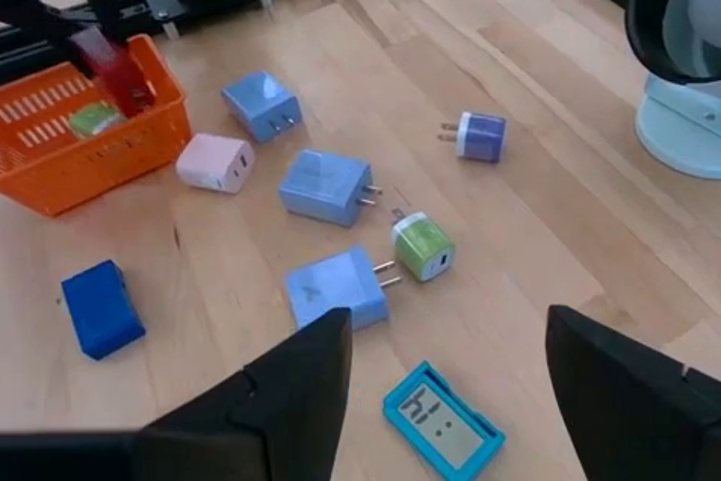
The sideways direction that takes the gripper toward the blue block located at x=105, y=318 is left.
The vertical direction in the picture that takes the orange tray located at x=52, y=170 to the blue block located at x=105, y=318 is down.
to get centred horizontally in the frame, the orange tray located at x=52, y=170 needs to go right.
